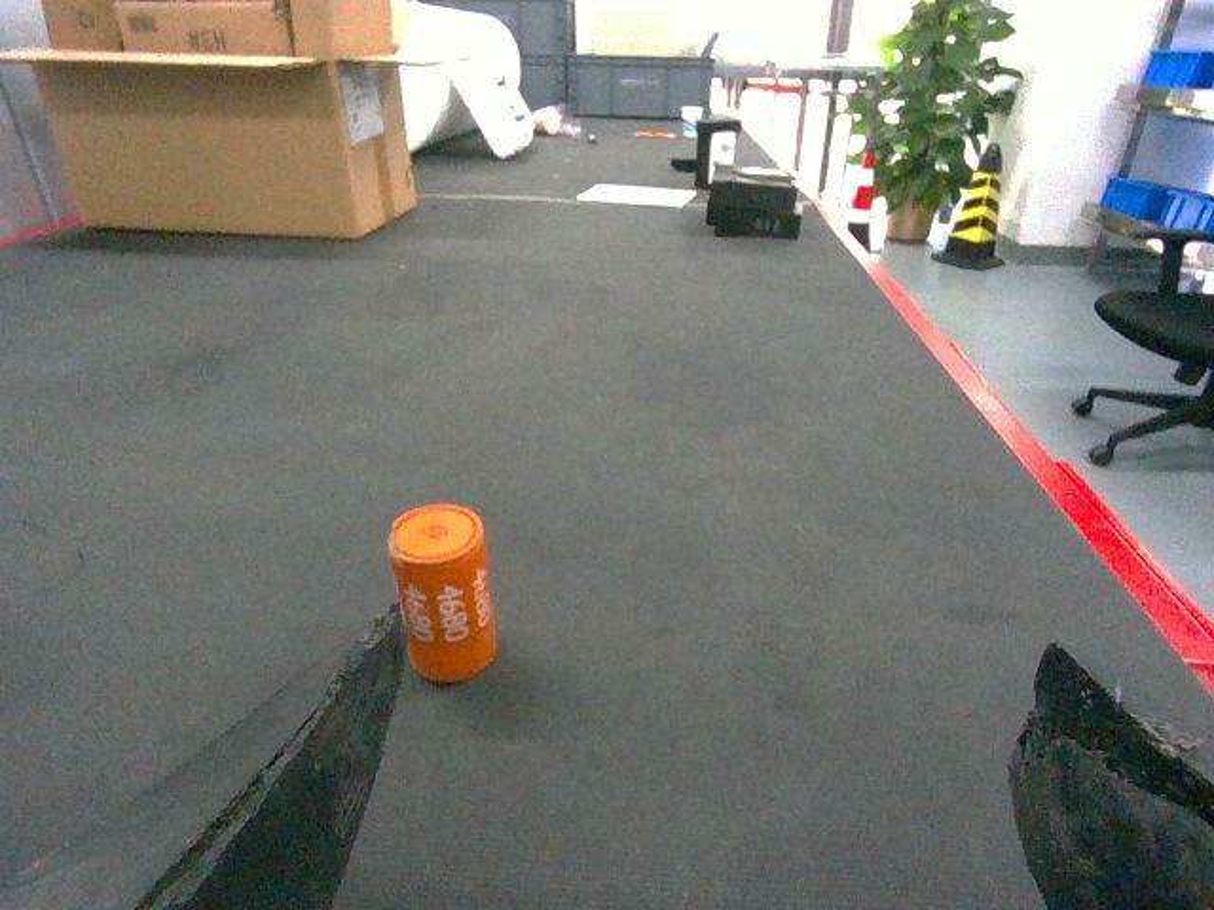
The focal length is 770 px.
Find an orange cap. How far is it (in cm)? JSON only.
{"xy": [442, 590], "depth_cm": 35.4}
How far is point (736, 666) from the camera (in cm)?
40.2
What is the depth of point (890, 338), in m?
0.85
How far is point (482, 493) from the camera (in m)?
0.55
